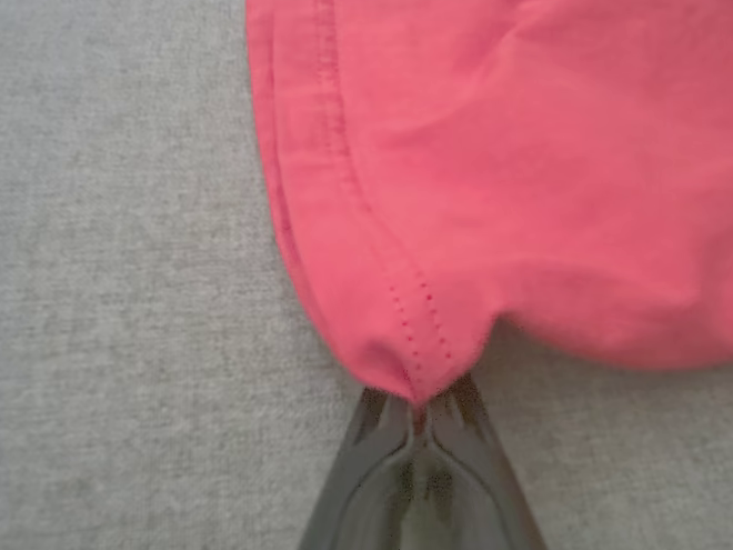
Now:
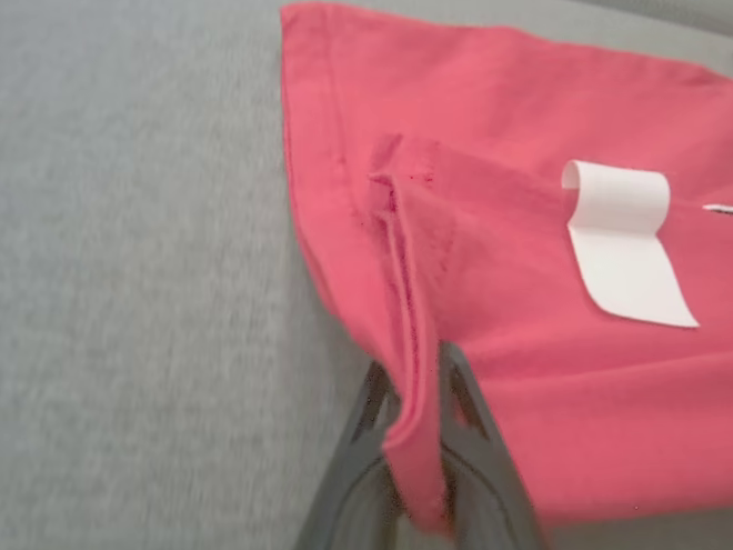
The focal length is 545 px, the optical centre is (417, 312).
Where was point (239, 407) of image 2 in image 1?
[59, 441]
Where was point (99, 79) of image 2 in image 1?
out of view
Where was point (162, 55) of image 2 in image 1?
out of view
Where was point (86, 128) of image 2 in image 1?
out of view
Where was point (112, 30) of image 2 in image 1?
out of view
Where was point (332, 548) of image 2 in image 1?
on the gripper
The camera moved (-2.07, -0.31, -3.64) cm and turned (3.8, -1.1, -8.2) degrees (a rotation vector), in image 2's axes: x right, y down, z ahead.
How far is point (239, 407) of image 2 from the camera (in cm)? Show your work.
Same point in image 1: (59, 441)
Lens distortion: small
Corrected for the turn = (59, 441) rotated by (-3.8, 1.1, 8.2) degrees = (51, 426)
Disparity in x = 51 − 239 = -188 px
Pixels from centre = 51 − 417 = -366 px
Depth = (focal length × move right − pixels from centre × move ahead) / disparity = (545 × (-2.07) − (-366) × (-3.64)) / (-188) = (-1128.15 − 1332.24) / (-188) = -2460.39 / (-188) = 13.1 cm
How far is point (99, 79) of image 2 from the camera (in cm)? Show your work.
Same point in image 1: out of view, so can't triangulate
Depth ≈ 18.9 cm
